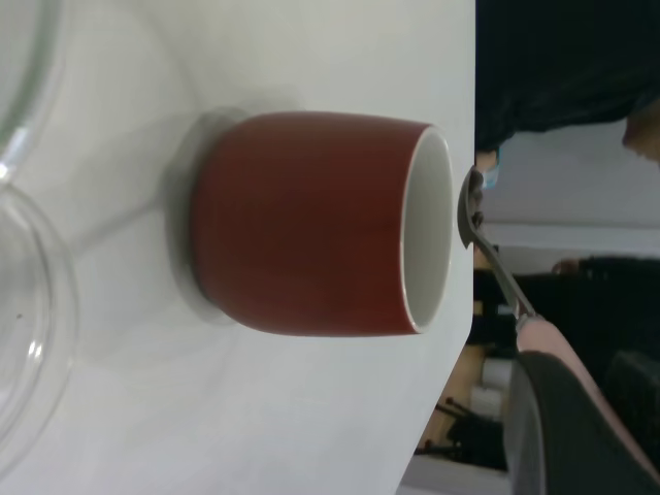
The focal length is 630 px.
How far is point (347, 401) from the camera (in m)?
0.426
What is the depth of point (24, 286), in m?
0.183
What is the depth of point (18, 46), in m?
0.176
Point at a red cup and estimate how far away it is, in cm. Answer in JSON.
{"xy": [308, 221], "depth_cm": 21.7}
